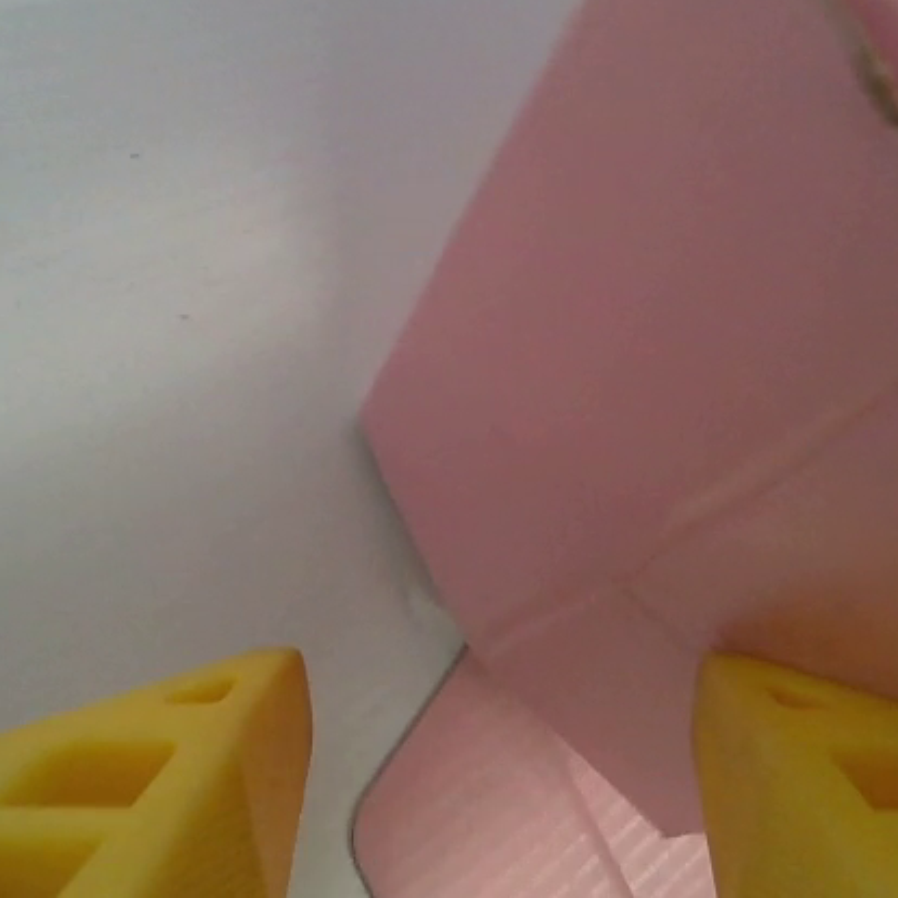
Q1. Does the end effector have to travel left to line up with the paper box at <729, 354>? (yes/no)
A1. no

